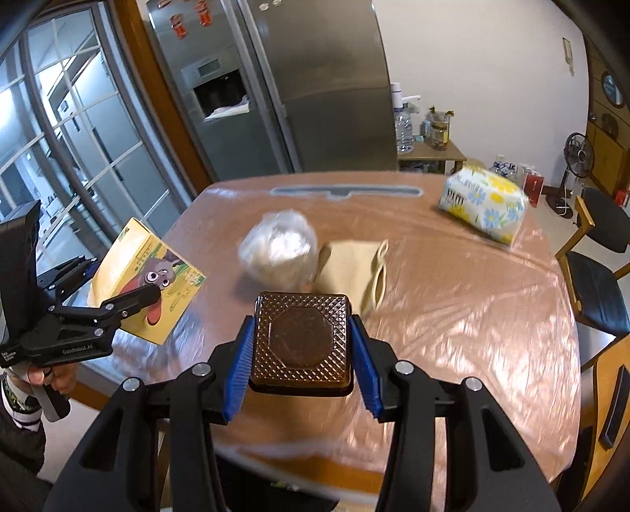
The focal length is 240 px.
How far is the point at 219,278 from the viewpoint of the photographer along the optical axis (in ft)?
1.051

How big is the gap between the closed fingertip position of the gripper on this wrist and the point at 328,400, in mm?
102

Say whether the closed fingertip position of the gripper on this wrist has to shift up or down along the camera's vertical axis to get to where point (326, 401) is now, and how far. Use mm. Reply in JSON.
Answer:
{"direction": "down", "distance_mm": 82}

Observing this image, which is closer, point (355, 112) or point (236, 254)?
point (236, 254)

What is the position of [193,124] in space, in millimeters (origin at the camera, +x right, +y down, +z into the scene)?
(-525, -668, 923)

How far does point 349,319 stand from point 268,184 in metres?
0.409

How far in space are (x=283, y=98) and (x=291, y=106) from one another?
0.157 ft

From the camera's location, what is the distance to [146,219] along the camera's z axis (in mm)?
958

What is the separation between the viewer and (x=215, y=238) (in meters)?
0.386

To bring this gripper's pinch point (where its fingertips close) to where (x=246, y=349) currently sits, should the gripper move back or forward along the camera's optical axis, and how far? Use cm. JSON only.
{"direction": "back", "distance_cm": 3.4}

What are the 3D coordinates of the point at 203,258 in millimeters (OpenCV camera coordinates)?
(-157, -10, 358)

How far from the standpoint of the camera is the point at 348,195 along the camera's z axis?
374 millimetres

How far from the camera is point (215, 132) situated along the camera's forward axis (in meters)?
0.941

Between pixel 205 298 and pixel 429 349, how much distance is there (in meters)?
0.272

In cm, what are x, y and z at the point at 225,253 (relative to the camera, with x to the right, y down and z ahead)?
(-11.8, -1.8, 35.4)

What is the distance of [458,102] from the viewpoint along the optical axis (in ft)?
3.624

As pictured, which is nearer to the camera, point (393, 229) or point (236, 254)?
point (393, 229)

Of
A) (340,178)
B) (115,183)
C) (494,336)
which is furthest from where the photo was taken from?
(115,183)

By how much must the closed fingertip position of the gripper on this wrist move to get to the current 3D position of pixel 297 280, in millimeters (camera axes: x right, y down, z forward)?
(-7, -21, 121)

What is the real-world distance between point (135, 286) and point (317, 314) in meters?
0.149

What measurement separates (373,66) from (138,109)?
1047 mm

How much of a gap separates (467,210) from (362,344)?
10.86 inches

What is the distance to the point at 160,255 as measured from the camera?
0.172 metres

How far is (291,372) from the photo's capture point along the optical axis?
9.9cm

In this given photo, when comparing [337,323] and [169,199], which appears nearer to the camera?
[337,323]

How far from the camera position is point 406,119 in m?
1.132

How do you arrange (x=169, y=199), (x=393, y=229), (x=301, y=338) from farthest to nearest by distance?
(x=169, y=199), (x=393, y=229), (x=301, y=338)
